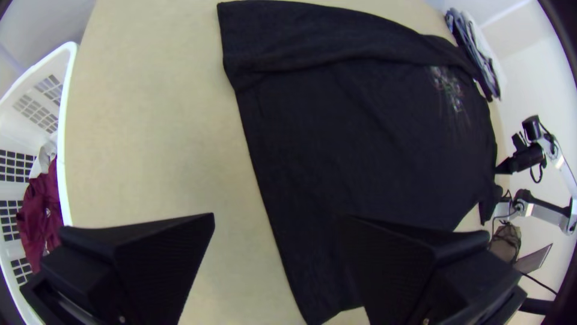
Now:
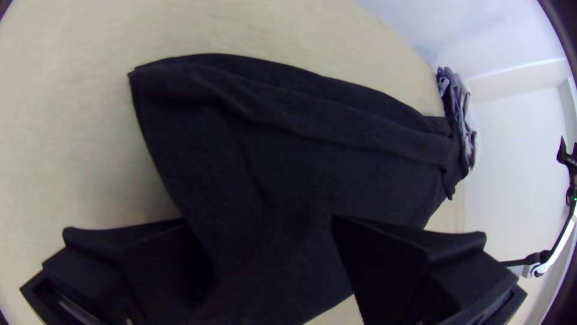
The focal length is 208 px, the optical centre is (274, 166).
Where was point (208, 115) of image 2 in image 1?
[256, 18]
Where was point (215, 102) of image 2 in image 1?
[259, 14]
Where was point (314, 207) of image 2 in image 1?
[317, 53]
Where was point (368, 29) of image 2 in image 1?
out of view
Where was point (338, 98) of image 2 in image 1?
[325, 12]
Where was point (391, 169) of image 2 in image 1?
[378, 50]
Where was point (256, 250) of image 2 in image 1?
[285, 65]
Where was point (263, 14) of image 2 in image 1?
out of view
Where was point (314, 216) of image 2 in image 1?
[318, 57]
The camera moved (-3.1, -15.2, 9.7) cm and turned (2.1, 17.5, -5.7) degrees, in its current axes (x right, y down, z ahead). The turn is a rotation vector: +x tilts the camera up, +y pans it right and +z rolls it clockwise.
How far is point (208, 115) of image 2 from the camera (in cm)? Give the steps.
In image 1: (256, 18)
Lens distortion: too large to triangulate
Depth ≈ 10.3 cm
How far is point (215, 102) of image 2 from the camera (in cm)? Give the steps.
In image 1: (259, 14)
Lens distortion: too large to triangulate
Depth ≈ 10.6 cm
